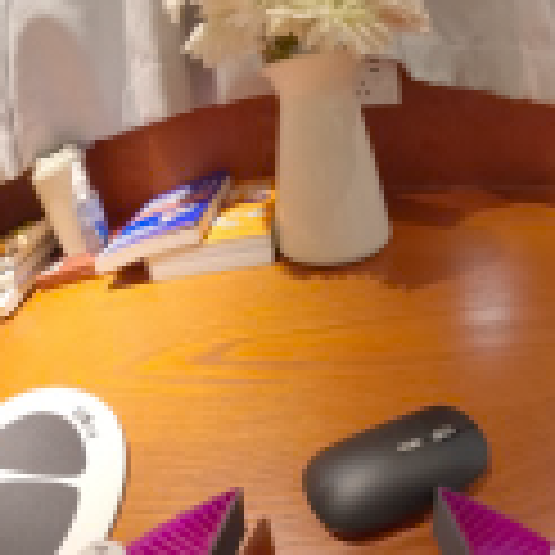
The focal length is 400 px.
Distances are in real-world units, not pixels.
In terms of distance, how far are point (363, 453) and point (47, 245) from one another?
613mm

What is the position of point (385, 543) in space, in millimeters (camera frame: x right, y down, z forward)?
(52, 134, 162)

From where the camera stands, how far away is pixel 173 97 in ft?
1.356

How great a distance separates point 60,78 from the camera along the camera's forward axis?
43.9 cm

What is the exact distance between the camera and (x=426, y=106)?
52.7cm

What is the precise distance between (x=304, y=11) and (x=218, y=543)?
1.055 ft

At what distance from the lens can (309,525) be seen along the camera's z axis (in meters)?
0.181

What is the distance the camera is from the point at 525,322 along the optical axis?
284 mm

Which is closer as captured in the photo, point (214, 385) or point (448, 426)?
point (448, 426)

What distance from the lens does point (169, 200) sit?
22.12 inches

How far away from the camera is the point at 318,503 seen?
0.173 metres

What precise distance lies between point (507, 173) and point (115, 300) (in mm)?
614

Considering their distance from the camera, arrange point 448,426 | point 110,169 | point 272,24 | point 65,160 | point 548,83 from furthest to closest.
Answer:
point 110,169 > point 65,160 > point 548,83 > point 272,24 > point 448,426

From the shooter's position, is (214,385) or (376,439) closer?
(376,439)

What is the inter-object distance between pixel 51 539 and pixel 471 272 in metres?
0.431

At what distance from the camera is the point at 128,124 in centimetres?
54.2

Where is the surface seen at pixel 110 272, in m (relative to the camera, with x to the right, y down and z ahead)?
(-0.236, -0.014, 0.524)

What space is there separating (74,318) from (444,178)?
569mm

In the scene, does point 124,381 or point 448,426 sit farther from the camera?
point 124,381

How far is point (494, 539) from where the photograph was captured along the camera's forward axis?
3.46 inches

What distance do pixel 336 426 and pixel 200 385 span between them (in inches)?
4.47

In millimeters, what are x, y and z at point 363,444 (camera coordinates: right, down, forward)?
(44, 86, 188)

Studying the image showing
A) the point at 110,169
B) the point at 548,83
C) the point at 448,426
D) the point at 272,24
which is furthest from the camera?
the point at 110,169
